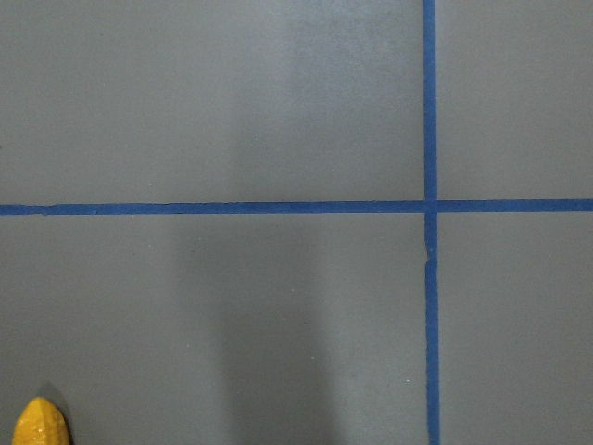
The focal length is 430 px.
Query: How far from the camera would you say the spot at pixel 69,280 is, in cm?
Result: It's 37.8 cm away.
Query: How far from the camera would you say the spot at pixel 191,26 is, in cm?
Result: It's 37.1 cm away.
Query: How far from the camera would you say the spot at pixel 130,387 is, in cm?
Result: It's 37.2 cm away.
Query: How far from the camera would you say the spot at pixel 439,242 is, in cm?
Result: It's 35.0 cm away.
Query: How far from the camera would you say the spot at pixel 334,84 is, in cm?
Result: It's 35.9 cm away.
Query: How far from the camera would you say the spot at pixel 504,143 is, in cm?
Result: It's 34.6 cm away.
